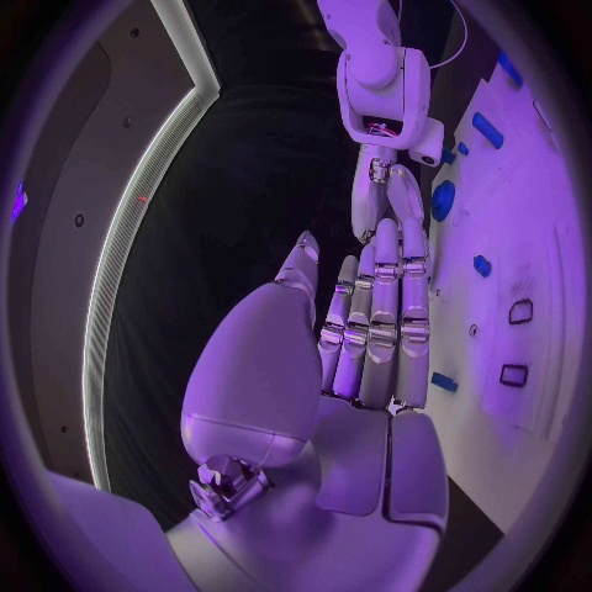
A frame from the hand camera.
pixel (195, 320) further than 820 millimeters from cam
No.
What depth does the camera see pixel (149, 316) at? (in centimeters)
It's 69.0 centimeters away.
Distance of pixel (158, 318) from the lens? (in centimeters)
Close to 68.0 centimeters.
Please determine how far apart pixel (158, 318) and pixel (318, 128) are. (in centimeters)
Close to 110.2 centimeters.
